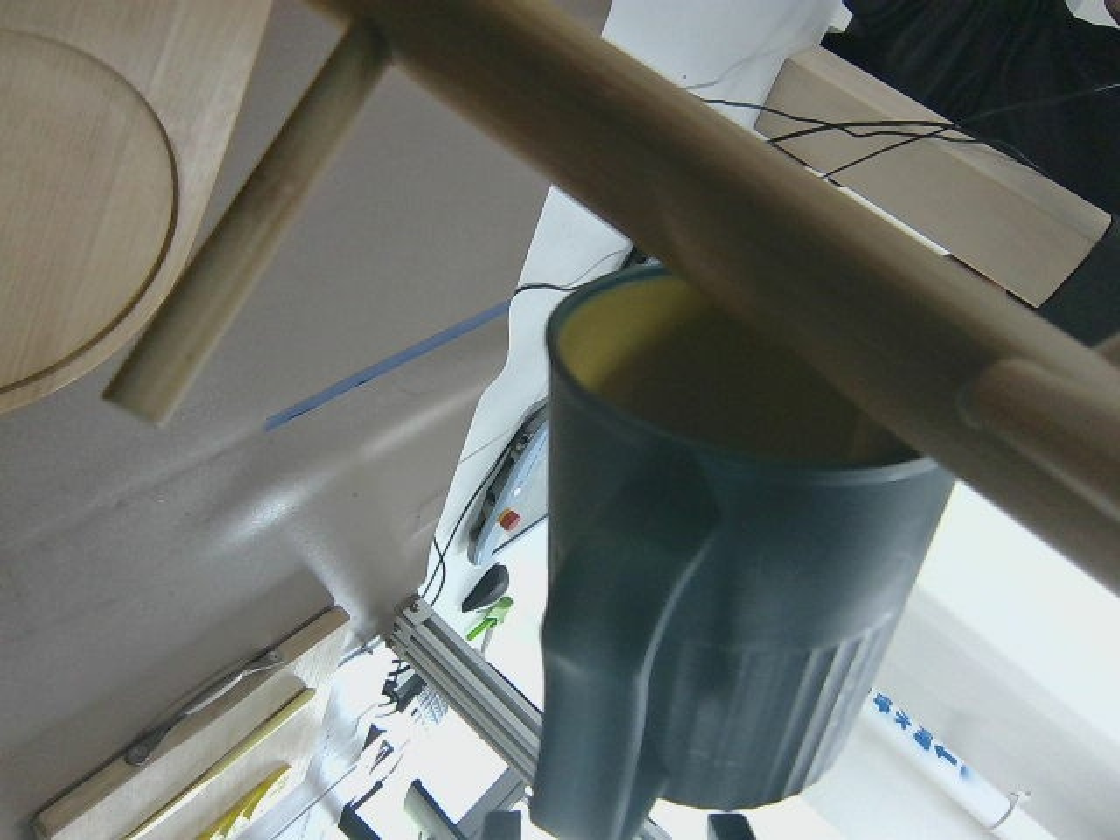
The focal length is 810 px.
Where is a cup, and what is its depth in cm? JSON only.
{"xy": [741, 525], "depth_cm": 13.2}
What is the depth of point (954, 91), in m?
1.099
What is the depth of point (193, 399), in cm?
35.7
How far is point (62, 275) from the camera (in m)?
0.255
